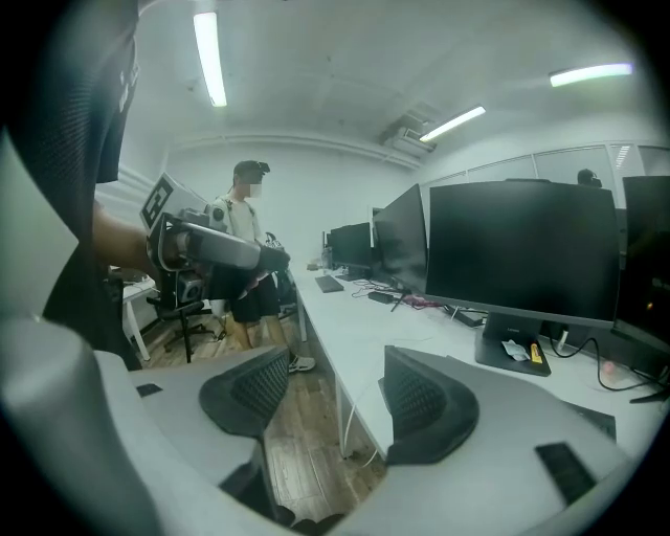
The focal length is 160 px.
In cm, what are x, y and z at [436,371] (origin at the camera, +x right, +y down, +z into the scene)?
(4.9, 5.0, 6.2)

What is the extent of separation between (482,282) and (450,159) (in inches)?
142.82

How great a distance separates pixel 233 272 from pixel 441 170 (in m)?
3.99

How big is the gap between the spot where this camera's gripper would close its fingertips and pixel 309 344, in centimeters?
166.8

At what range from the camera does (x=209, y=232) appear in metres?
0.12

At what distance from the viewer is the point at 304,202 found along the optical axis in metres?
2.66

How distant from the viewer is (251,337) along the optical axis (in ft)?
5.46

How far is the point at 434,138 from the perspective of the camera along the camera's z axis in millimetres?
2456

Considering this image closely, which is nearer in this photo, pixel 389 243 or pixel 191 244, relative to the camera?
pixel 191 244

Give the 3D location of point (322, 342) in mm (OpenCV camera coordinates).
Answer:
(-39, 220, 443)

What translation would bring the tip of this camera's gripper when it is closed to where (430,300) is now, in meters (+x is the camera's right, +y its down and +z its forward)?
(0.263, 0.034, 0.280)

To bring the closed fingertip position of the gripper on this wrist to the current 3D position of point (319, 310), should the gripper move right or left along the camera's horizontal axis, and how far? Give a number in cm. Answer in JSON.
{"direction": "left", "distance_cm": 6.5}

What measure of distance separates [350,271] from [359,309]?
2.426 feet

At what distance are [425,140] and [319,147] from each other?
1.96 metres

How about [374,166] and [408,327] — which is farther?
[374,166]

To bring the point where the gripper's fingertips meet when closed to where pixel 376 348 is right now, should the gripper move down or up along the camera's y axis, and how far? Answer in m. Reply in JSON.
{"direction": "down", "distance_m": 0.165}

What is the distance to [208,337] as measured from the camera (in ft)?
5.18

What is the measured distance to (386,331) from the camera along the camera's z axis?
1.579 ft

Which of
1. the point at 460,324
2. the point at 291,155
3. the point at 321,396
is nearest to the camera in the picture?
the point at 460,324

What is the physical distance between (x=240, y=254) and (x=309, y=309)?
0.61 meters

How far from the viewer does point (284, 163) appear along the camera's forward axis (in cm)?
244.7

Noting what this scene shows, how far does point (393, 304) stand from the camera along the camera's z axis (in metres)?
0.70

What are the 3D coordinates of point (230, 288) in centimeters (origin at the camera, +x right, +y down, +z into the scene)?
(-13.6, 2.5, 18.2)

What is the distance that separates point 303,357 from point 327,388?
1.248 ft

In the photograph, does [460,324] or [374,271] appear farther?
[374,271]

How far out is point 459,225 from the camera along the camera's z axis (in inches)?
13.35

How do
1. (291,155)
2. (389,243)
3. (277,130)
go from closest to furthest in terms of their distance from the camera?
(389,243)
(277,130)
(291,155)
